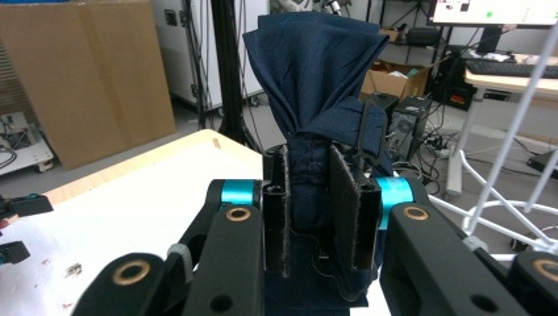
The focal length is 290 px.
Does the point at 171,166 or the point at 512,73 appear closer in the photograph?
the point at 171,166

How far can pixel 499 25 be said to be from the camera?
4.180 feet

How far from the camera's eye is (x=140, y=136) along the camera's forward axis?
1988 millimetres

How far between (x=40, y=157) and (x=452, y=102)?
123.25 inches

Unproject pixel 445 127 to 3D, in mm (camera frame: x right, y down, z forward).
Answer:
(1281, -239, 2181)

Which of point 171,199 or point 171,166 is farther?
point 171,166

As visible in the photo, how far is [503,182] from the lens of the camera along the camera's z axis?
5.352ft

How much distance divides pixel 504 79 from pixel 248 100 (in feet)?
6.258

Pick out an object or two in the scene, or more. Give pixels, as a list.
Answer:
- navy bow tie [316, 73]

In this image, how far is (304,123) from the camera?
0.100 meters

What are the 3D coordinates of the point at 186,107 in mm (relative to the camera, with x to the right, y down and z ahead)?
(-812, -448, 2507)

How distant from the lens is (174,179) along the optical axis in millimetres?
571

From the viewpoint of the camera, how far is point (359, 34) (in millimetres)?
91

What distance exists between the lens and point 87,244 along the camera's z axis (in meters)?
0.432

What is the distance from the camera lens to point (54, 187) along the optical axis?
1.627m

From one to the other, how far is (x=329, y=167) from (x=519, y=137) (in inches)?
102.19

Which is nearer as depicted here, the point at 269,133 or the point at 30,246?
the point at 30,246

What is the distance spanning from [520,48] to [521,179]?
98.4cm
